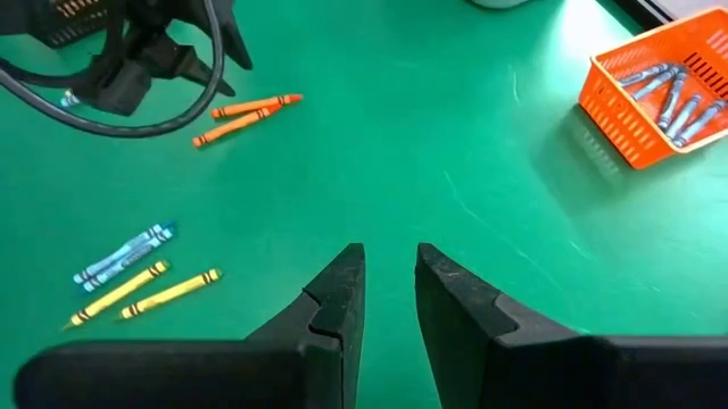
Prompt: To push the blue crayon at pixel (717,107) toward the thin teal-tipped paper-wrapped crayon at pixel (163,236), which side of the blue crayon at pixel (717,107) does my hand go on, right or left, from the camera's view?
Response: right

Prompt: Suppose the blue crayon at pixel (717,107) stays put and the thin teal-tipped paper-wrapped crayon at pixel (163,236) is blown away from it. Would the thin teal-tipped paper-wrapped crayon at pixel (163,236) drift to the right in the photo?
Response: no

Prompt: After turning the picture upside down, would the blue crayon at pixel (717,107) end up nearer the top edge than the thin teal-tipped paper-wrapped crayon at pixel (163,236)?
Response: no

